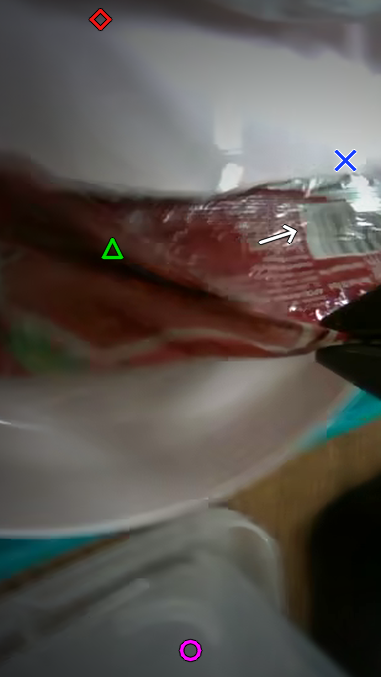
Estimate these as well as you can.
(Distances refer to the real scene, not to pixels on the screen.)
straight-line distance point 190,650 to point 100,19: 16.4 cm
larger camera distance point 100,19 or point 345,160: Point 345,160
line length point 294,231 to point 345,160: 3.7 cm
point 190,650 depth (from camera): 11.9 cm
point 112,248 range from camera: 8.6 cm
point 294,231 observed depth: 10.1 cm
